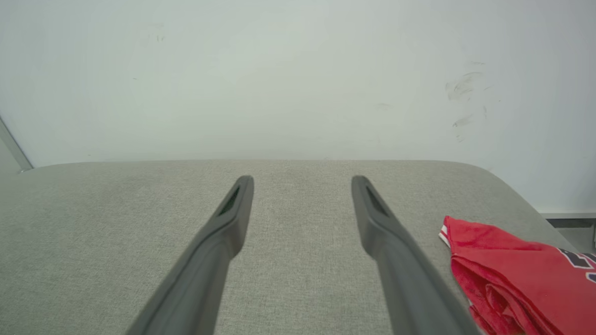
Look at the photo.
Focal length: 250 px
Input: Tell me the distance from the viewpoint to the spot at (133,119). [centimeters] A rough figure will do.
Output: Around 71 centimeters.
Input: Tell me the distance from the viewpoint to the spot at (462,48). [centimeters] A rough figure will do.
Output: Around 55 centimeters.
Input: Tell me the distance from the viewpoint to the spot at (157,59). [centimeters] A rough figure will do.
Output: Around 62 centimeters.
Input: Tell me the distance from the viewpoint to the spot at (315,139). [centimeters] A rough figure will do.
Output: Around 69 centimeters.
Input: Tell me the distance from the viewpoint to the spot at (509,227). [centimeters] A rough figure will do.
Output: Around 33 centimeters.
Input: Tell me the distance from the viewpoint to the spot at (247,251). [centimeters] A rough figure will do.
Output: Around 30 centimeters.
